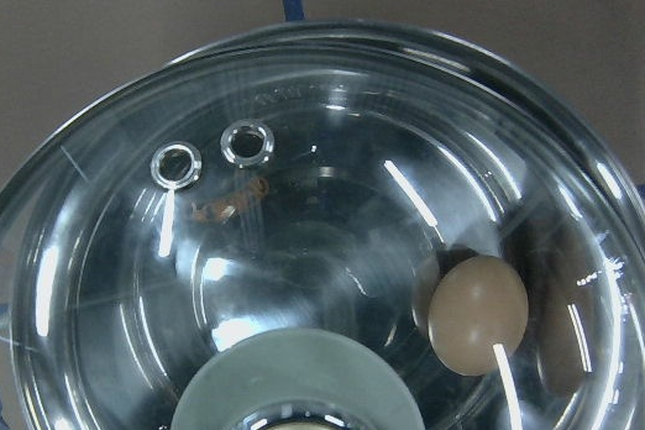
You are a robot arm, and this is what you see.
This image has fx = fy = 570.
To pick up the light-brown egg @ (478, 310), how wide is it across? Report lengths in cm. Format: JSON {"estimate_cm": 5.0}
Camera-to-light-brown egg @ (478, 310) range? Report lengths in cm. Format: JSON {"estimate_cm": 26.1}
